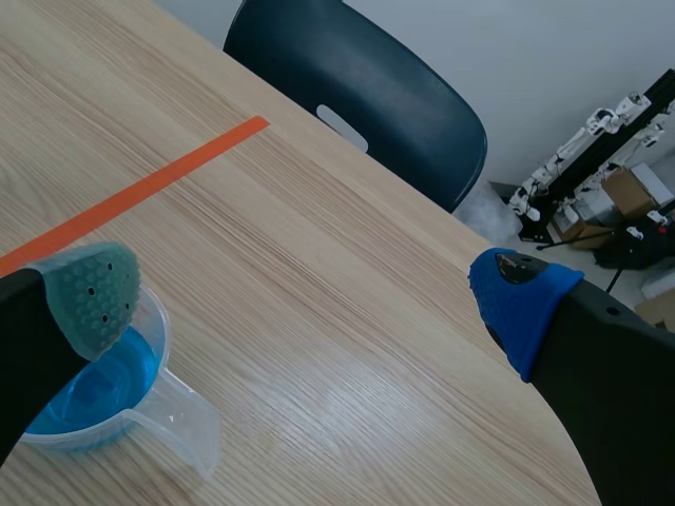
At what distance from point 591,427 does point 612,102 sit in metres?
1.65

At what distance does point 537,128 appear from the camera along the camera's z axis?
1.45 m

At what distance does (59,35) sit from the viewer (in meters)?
0.45

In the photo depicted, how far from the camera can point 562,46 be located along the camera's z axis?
1.21m

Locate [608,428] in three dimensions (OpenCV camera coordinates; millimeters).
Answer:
(48, 33, 75)

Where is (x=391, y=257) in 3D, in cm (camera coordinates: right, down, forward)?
(5.0, 0.7, 43.4)

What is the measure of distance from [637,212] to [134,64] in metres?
1.83

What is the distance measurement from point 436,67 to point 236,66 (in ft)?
2.92

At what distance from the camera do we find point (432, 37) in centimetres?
116.7

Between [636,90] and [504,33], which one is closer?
[504,33]

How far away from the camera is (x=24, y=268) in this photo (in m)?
0.08

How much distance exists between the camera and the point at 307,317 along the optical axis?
1.181 feet

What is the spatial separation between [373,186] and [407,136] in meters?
0.12

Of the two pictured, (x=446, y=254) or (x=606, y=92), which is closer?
(x=446, y=254)

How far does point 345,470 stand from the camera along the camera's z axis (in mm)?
300

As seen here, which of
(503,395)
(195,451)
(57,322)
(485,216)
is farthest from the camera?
(485,216)

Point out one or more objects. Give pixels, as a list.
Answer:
- blue beaker (100,395)

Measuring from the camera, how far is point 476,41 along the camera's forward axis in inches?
46.69
